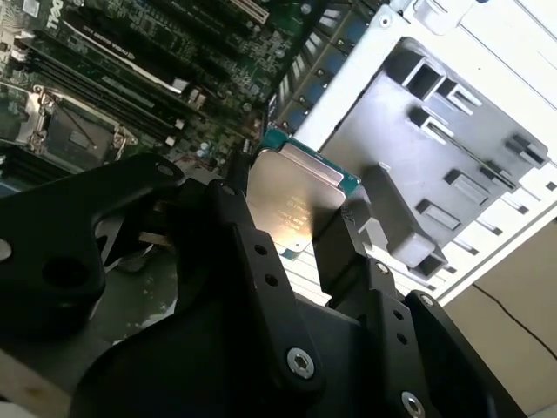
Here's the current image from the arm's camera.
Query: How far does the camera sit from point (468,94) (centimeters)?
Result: 32.8
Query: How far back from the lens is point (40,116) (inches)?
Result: 13.1
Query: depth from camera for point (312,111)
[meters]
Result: 0.190
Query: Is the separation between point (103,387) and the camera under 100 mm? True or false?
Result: True.
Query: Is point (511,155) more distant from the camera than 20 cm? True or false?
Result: True.
